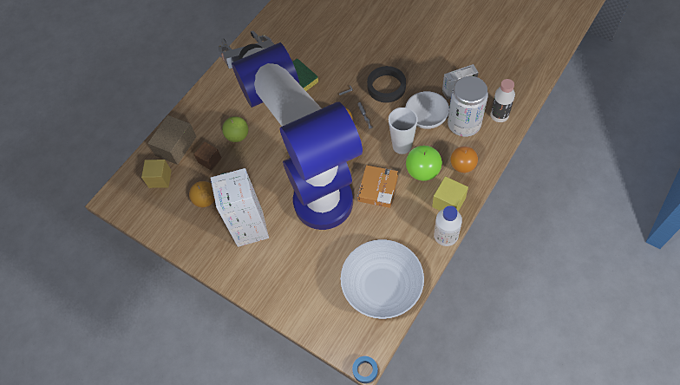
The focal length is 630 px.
> I want to know how far the bowl located at column 382, row 278 is from the camera.
4.6 ft.
> the camera and point column 439, row 225 more than 11 ft apart? True or false?
False.
> What's the distance to the bottle located at column 447, row 226 from the camera position?
4.4 ft.
> Estimate how far from the lens point column 395, row 56 is.
5.5 ft.
> At what distance from the camera does point column 303, row 169 appear?
3.6 ft.
> Is the camera closer to point column 639, row 128 than to point column 456, row 88? True or false?
False.
> From where this photo was taken, how far away is point column 329, row 75?
5.5 ft.
